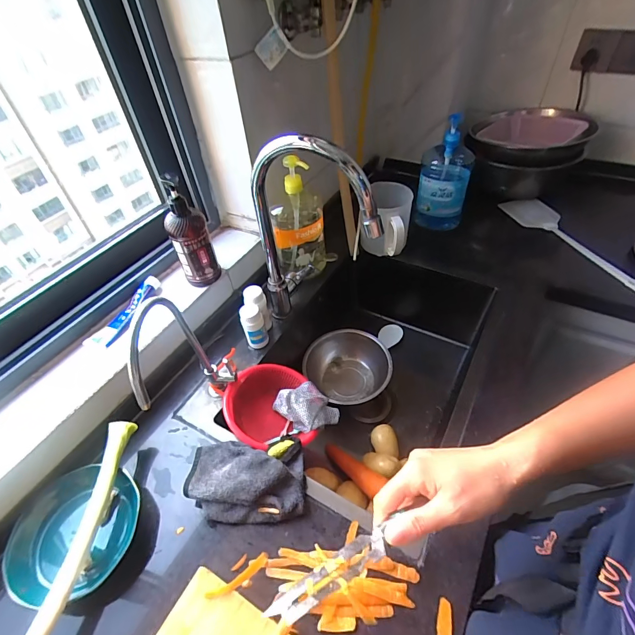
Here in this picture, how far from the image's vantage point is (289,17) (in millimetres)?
762

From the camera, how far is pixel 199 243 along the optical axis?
0.69 m

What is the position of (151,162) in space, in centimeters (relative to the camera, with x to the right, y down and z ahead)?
(-32.9, -30.7, 73.1)

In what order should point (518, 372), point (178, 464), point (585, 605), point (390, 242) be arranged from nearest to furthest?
point (585, 605) → point (178, 464) → point (518, 372) → point (390, 242)

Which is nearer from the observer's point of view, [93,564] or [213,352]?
[93,564]

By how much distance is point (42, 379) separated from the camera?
62.4 cm

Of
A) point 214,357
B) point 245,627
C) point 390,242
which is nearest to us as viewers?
point 245,627

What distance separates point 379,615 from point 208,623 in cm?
20.2

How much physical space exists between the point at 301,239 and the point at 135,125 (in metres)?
0.37

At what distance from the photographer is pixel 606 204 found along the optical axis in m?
1.00

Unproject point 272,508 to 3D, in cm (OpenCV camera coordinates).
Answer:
(-6.3, 26.8, 51.8)

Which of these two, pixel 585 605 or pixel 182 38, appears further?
pixel 182 38

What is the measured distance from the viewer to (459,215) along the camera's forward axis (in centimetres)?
92.5

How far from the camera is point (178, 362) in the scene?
2.282ft

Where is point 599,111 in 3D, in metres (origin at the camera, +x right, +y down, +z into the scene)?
(0.759, -0.555, 0.995)

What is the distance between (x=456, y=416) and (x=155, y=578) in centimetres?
49.9

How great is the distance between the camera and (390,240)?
2.839ft

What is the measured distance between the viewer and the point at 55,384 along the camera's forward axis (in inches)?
24.27

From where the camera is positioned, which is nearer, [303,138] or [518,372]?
[303,138]

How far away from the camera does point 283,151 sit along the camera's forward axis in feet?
1.80

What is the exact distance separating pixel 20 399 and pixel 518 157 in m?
1.25

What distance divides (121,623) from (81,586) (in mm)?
70

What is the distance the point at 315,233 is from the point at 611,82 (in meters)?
0.89
